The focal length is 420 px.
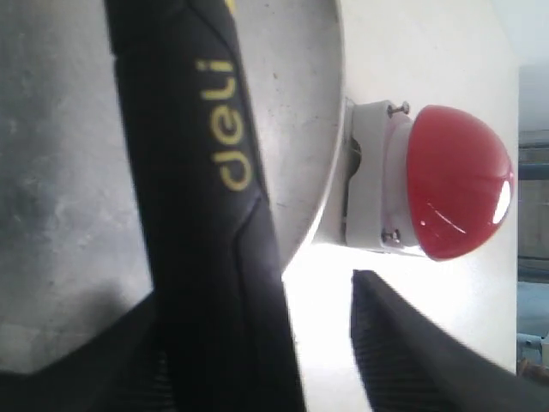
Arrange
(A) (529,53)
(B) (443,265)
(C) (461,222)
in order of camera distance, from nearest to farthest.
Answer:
(C) (461,222) < (B) (443,265) < (A) (529,53)

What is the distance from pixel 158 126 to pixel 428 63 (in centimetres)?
34.6

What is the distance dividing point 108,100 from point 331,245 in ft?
0.47

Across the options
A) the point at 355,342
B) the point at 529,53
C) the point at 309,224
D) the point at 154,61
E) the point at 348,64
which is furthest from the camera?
the point at 529,53

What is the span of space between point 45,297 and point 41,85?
52 mm

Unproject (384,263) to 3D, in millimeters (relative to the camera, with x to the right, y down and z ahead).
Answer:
(75, 52, 286)

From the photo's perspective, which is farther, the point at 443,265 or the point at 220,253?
the point at 443,265

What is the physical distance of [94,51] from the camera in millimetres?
116

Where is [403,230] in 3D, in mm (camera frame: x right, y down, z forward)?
(68, 23, 222)

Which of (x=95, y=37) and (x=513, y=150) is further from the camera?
(x=513, y=150)

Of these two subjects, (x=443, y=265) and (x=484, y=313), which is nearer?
(x=443, y=265)

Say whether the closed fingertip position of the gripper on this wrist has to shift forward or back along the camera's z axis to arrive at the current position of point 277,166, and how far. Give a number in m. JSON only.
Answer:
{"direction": "forward", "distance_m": 0.060}

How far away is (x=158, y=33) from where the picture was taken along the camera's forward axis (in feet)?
0.21

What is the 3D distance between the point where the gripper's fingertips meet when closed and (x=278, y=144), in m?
0.08

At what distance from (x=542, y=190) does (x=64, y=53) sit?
336.3 cm

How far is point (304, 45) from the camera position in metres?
0.19

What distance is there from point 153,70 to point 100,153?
61 mm

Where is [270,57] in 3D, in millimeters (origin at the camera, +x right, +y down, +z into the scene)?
(-1, -54, 178)

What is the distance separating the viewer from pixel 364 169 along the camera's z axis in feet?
0.76

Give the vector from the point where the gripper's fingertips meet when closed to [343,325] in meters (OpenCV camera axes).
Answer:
(0.038, 0.046, 0.119)

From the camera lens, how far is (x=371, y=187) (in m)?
0.23

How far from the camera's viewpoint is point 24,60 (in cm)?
10.1

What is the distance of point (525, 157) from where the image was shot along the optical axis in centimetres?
161.3

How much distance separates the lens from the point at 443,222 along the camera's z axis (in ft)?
0.72

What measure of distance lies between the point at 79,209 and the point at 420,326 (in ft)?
0.29

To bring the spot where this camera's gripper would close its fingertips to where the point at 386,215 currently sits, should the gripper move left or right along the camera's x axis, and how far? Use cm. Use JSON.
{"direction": "right", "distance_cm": 5.8}

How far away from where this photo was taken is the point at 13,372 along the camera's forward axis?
87 mm
